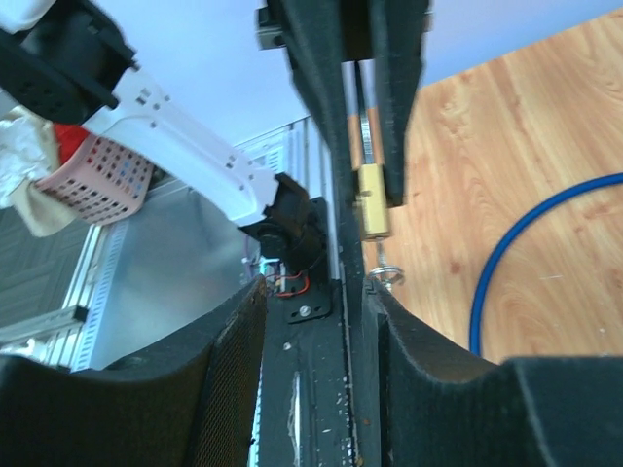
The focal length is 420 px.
Taking point (68,433) as the closer one, how much farther is point (564,209)?
=> by 43.0 centimetres
camera-to-point (616,182) minus camera-to-point (120,85)?
=> 8.1 centimetres.
Not the pixel distance, the real one: how far is point (246,348) from point (240,440)?
=> Looks like 2.2 centimetres.
camera to point (240,440) distance pls
=> Depth: 10.4 centimetres.
From where this photo was taken, how far away is point (478,86)?
=> 63.7 centimetres from the camera.
Range to point (246,348)?
=> The depth is 10.9 centimetres.
how far point (478,86) from point (616,182)
=> The distance is about 26.4 centimetres.
